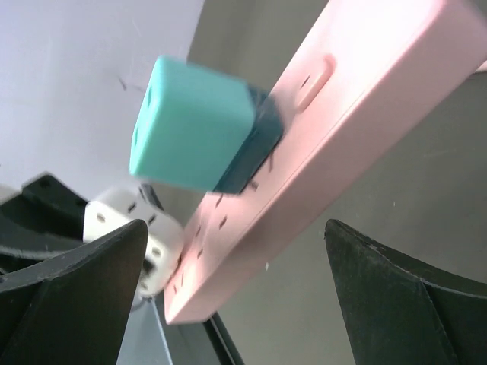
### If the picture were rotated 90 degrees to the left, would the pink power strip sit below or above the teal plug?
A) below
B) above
B)

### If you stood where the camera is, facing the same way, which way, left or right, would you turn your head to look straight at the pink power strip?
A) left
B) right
B)

